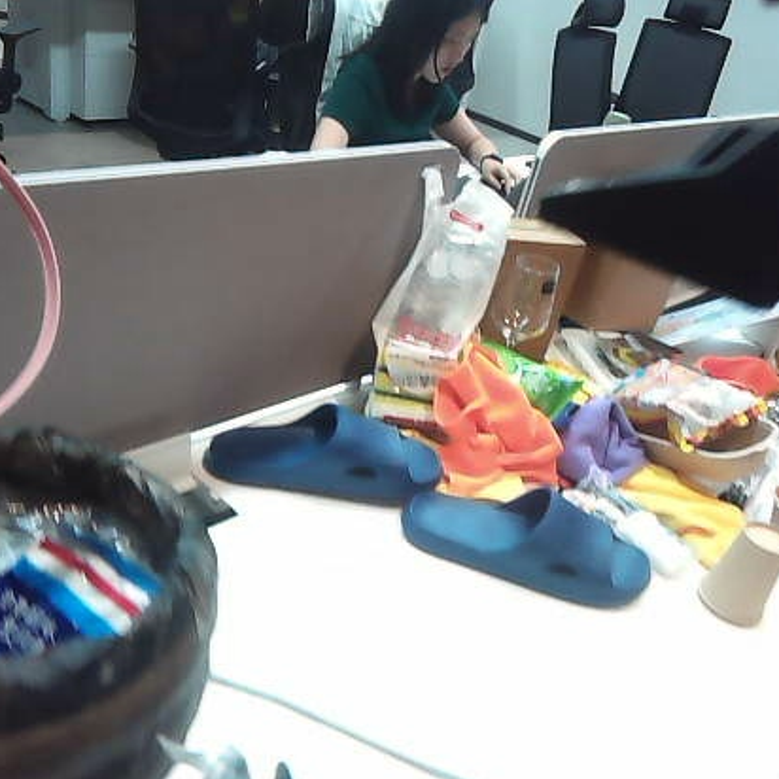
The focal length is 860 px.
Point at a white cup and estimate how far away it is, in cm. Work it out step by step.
Location: (736, 588)
Endpoints: (722, 616), (767, 527)
Apparent size = √((767 − 722)² + (616 − 527)²) = 100 px
Actual size ≈ 11.0 cm
Distance from the camera = focal length × actual size / apparent size = 860 × 11.0 / 100 = 94.6 cm
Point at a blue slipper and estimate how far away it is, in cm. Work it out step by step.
Location: (536, 541)
Endpoints: (416, 496), (649, 576)
Apparent size = √((649 − 416)² + (576 − 496)²) = 246 px
Actual size ≈ 26.9 cm
Distance from the camera = focal length × actual size / apparent size = 860 × 26.9 / 246 = 94.0 cm
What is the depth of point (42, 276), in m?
0.76
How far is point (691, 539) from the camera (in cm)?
103.1
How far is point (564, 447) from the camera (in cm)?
110.2
